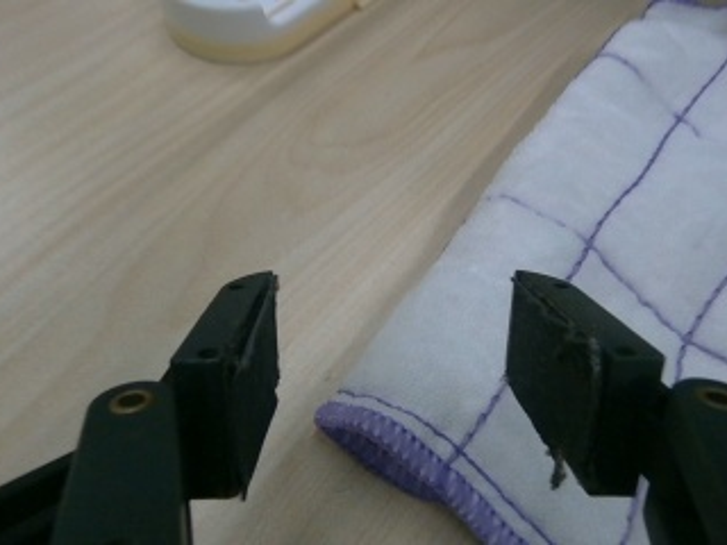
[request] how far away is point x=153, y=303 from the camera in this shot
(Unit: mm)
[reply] 153 millimeters.
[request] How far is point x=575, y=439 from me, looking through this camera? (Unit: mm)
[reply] It's about 76 millimeters away.
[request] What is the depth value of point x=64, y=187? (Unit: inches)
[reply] 6.8 inches, roughly.
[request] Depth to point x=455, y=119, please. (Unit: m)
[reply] The depth is 0.205 meters.
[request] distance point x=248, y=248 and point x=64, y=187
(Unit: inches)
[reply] Close to 2.8 inches.
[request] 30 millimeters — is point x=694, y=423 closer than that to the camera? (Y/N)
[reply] N
